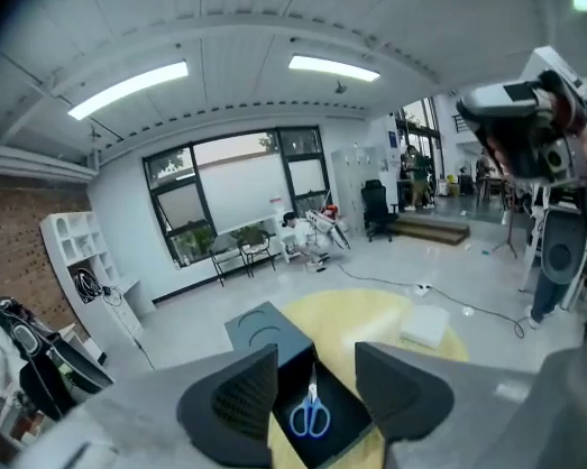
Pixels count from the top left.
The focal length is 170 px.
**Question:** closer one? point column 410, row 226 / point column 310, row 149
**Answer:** Point column 410, row 226.

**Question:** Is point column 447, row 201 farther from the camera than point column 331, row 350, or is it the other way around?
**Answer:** Point column 447, row 201.

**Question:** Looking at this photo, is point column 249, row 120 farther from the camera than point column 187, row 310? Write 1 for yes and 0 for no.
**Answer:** 1

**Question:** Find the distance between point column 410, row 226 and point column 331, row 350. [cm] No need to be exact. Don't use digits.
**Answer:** Three hundred twenty-eight centimetres.

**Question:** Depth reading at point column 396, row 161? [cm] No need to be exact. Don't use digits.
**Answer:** Three hundred eighty-two centimetres.

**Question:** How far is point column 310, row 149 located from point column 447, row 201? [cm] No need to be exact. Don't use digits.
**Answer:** Four hundred five centimetres.

